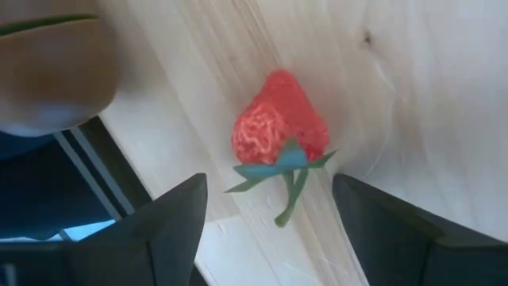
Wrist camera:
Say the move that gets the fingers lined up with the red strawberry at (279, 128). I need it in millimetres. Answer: Jog 3 mm to the left and 33 mm up.
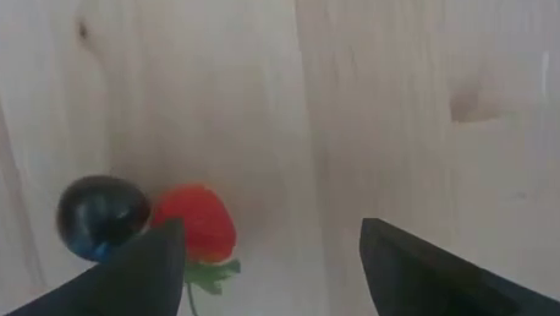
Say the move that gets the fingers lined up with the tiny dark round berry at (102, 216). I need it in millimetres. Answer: Jog 49 mm to the left and 7 mm up.
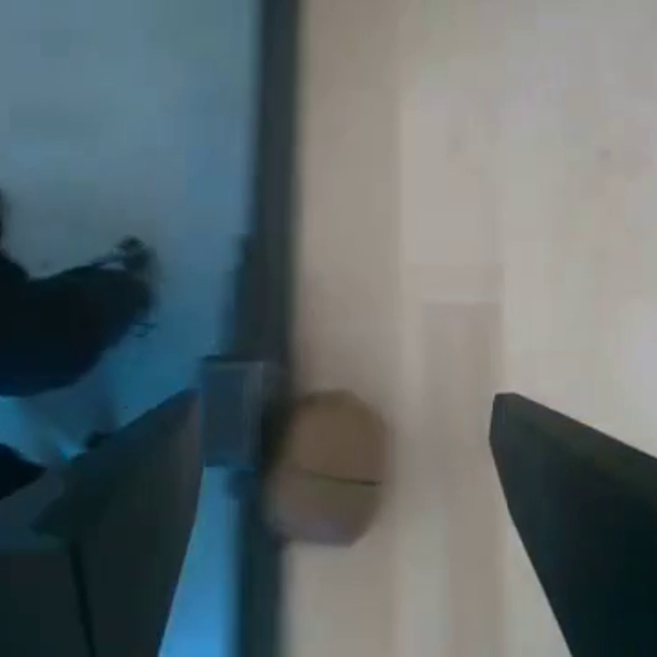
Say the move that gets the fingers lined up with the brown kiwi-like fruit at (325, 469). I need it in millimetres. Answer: Jog 3 mm to the left and 78 mm down.
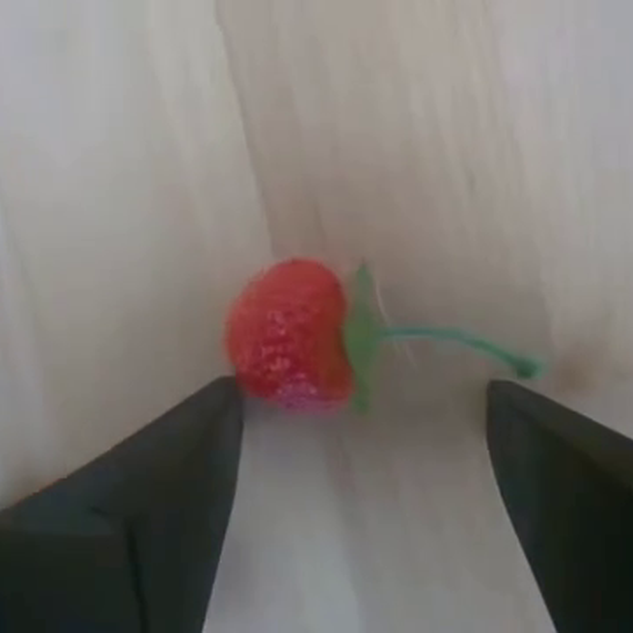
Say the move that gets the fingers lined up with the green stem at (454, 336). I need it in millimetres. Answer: Jog 14 mm to the right and 15 mm up.
